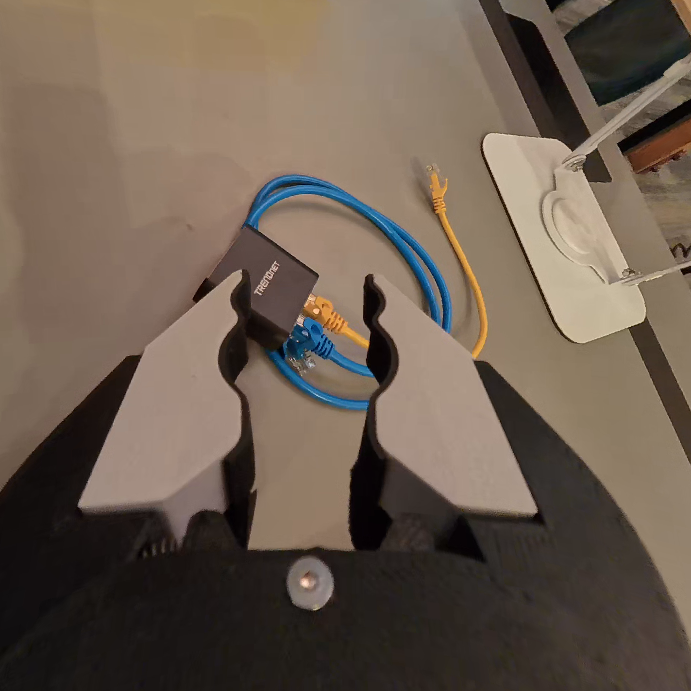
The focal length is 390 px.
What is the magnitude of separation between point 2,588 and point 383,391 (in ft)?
0.224

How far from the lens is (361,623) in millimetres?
50

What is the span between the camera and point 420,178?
1.095ft

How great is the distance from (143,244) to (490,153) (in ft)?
1.131

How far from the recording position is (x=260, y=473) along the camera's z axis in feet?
0.685

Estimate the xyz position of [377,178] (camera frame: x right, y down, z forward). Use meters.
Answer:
(0.024, -0.136, 0.307)

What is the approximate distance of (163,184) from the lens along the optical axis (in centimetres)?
21.6

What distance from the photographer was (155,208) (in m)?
0.210

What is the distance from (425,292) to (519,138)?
26.1 cm

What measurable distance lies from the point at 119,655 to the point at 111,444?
35 millimetres

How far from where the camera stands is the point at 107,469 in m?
0.066

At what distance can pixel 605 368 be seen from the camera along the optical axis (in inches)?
15.60

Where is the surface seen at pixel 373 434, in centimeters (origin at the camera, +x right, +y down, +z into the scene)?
(0.5, 1.6, 7.7)

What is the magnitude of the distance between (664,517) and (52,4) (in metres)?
0.595

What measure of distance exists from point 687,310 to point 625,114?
27.9 centimetres

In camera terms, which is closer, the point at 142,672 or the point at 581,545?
the point at 142,672

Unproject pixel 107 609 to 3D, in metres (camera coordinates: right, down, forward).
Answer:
(-0.029, 0.031, 0.047)

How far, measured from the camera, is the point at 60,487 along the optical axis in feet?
0.204

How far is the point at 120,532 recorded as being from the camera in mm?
58
